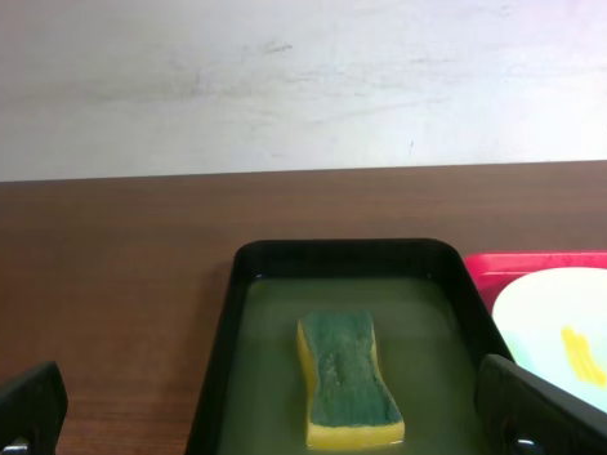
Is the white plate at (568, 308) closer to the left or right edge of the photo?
right
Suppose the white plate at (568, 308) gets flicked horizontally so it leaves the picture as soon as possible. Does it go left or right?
right
